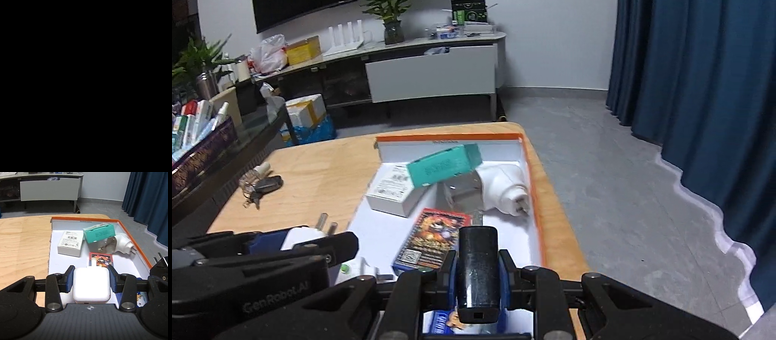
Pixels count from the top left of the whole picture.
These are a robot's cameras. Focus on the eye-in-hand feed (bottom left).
measured depth of the white plug adapter at column 123, row 245 (meters)	0.322
sensor-to-teal carton at column 99, row 233 distance (meters)	0.295
the white carton at column 70, row 243 width across (meters)	0.058
the white carton at column 70, row 243 distance from the white plug adapter at column 123, row 245 (meters)	0.135
